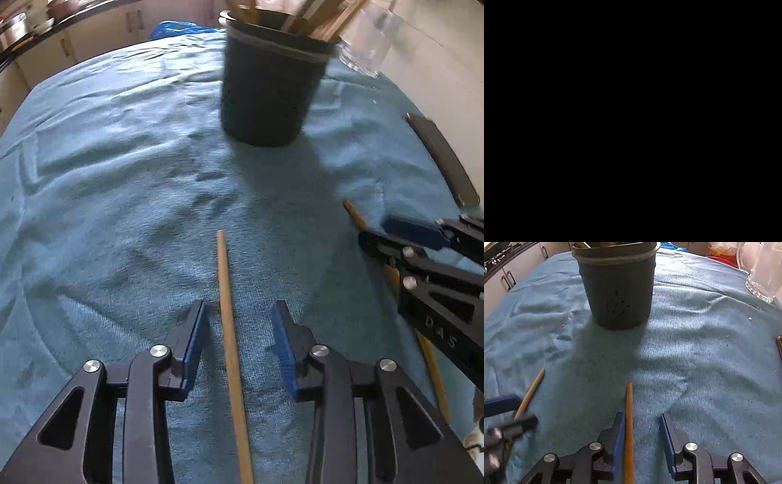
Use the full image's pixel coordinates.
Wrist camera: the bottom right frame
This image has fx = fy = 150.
Depth reading at point (557, 422)? Give it in cm. Answer in a sentence.
It's roughly 12.4 cm from the lens.

Depth check: is the dark utensil holder located at (616, 287) in front of the blue cloth located at (707, 345) from the camera's point of view? Write 1 for yes and 0 for no.
1

How far is point (640, 305) from me, looking through this camera? Give it in cm. Tell me briefly.
About 15.3 cm from the camera.

Which is the far one, point (514, 374) or point (566, 440)? Answer in a sentence.
It's point (514, 374).

If I drew a straight line from the blue cloth located at (707, 345) to point (557, 422), how long would it be? Give it in cm. Tell me briefly.
Somewhere around 17.6 cm.

Do you think point (633, 475) or point (532, 287) is closer to the camera? Tell me briefly.
Closer: point (633, 475)

What's the distance from my viewpoint to point (631, 336)? Give it in cm. Tell me briefly.
Roughly 16.9 cm from the viewpoint.

